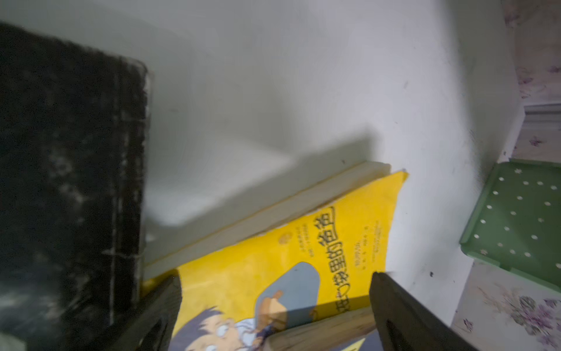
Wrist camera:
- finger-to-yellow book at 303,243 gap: 0.04 m
